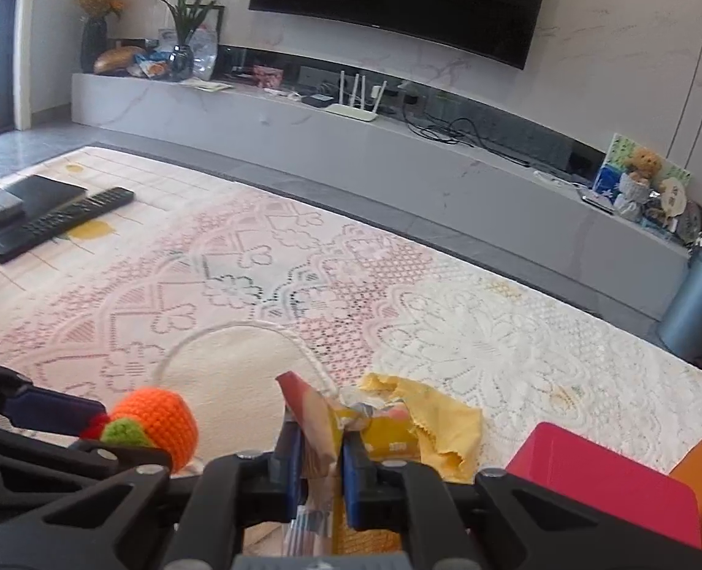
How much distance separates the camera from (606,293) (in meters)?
1.616

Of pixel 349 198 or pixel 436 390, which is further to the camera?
pixel 349 198

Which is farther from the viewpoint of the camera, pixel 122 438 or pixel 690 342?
pixel 690 342

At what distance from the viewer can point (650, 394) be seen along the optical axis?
1.496 feet

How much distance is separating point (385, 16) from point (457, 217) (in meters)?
0.862

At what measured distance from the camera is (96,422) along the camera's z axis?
6.79 inches

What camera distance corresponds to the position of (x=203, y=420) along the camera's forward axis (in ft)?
0.898

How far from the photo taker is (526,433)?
0.367m

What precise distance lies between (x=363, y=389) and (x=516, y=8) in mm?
1663

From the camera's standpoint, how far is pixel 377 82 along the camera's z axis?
1.812 meters

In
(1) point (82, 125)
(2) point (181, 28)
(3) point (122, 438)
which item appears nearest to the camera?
(3) point (122, 438)

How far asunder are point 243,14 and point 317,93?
566 mm

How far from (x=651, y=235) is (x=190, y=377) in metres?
1.742

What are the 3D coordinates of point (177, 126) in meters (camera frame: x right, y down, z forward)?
(-0.795, -0.758, 1.957)

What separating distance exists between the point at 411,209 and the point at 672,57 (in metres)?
1.303

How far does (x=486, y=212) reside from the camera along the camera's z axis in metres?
1.677

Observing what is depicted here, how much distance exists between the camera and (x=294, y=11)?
5.600 ft

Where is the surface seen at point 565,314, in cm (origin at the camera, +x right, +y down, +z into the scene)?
(28.5, 3.3, 56.3)

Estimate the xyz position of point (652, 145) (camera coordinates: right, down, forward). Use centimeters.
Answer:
(122.7, -59.6, 152.2)

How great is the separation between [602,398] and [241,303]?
15.39 inches

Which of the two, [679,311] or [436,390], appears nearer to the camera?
[436,390]

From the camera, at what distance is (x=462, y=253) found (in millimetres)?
1624

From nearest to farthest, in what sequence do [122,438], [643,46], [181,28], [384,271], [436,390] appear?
1. [122,438]
2. [436,390]
3. [384,271]
4. [643,46]
5. [181,28]
